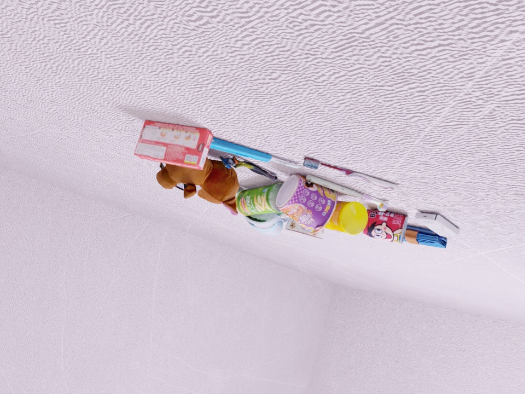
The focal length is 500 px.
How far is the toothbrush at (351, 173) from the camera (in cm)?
93.6
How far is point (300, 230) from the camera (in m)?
1.401
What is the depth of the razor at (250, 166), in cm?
109.1
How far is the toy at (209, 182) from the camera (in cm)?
108.7
